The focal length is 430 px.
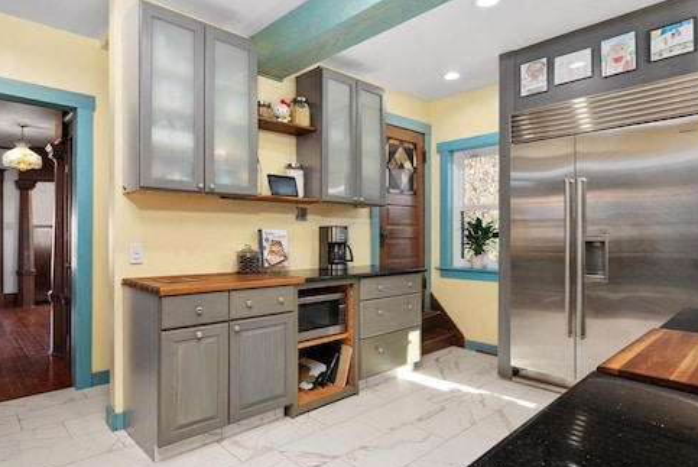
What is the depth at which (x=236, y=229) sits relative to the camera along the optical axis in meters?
3.28

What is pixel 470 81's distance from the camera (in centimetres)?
428

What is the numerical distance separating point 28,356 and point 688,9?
19.7ft

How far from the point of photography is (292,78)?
12.1ft

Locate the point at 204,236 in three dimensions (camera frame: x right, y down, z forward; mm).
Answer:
(-1038, 22, 3099)

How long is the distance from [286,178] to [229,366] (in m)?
1.55

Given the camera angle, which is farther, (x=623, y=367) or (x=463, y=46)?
(x=463, y=46)

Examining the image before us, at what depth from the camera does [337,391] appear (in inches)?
122

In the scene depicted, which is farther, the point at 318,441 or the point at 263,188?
the point at 263,188

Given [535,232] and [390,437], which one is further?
[535,232]

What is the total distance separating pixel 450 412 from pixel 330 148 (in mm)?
2142

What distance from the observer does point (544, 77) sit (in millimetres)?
3375

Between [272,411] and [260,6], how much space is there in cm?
264

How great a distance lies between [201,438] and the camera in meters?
2.44

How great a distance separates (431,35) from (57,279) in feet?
13.1

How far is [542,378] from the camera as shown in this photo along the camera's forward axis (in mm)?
3419

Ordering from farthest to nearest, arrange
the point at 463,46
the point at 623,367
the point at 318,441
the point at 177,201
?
the point at 463,46 > the point at 177,201 > the point at 318,441 > the point at 623,367

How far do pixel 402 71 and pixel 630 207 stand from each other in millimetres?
2212

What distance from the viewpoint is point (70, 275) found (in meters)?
3.70

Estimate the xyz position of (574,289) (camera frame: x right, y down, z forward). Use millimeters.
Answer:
(1624, 408, 3142)

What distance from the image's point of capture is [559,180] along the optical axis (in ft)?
10.6

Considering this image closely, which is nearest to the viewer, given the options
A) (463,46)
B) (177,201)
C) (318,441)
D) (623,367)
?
(623,367)

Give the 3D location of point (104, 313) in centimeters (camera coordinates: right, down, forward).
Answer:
(-190, 62, 335)
